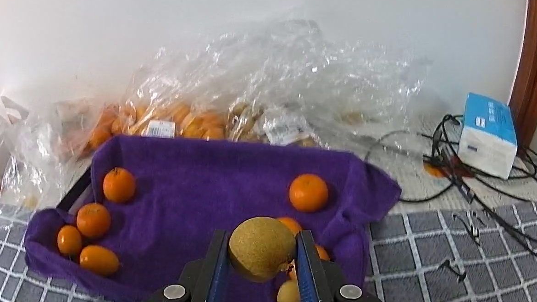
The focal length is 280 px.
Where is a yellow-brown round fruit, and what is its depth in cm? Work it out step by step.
Pixel: (261, 254)
Opposite edges: (261, 216), (261, 282)
Size in the image = 282 - 216 = 66 px
Physical size ≈ 2.6 cm
Distance = focal length * physical size / size in the image = 280 * 2.6 / 66 = 11.0 cm
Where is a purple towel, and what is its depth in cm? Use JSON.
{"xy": [202, 185], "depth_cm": 32.7}
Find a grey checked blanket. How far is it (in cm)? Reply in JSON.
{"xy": [463, 267], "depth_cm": 20.3}
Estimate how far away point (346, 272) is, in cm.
20.4
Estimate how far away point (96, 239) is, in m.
0.268
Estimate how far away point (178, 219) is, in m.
0.288
